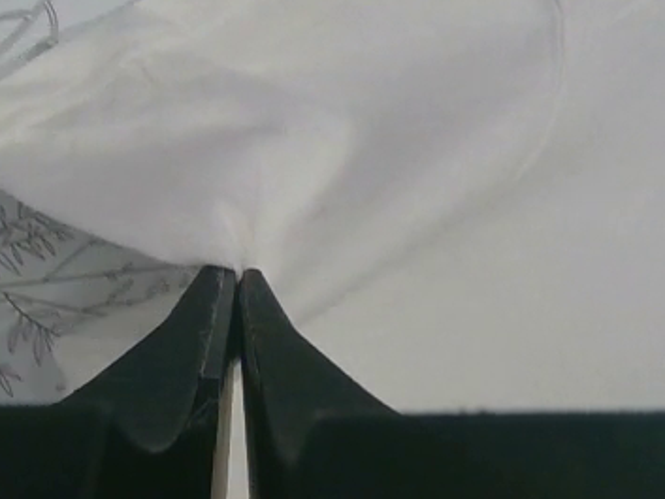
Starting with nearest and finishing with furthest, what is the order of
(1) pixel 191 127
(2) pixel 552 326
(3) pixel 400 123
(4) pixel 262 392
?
(4) pixel 262 392, (1) pixel 191 127, (3) pixel 400 123, (2) pixel 552 326

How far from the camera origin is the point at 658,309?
0.939 ft

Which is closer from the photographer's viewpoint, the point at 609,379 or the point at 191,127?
the point at 191,127

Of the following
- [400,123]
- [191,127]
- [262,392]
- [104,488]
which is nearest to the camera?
[104,488]

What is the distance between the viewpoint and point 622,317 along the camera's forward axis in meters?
0.279

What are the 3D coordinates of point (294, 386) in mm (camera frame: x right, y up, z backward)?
(-5, -16, -87)

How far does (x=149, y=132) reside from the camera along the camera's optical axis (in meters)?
0.198

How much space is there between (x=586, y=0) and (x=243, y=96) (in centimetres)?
13.8

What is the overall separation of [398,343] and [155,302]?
0.260ft

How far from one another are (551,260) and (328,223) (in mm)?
89

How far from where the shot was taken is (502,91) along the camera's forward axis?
249 millimetres

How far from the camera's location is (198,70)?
0.206 meters

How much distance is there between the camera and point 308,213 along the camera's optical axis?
215 mm

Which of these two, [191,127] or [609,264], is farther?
[609,264]

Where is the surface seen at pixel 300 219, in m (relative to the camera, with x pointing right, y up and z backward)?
(-0.010, 0.009, -0.213)

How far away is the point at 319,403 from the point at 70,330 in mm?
142

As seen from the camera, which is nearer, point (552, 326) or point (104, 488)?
point (104, 488)

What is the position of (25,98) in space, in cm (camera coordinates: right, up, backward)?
(-8.3, 4.1, -19.0)

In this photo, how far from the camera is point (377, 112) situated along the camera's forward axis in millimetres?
228

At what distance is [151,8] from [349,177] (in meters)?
0.077

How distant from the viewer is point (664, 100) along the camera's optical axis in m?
0.286

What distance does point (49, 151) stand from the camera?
19.0 centimetres
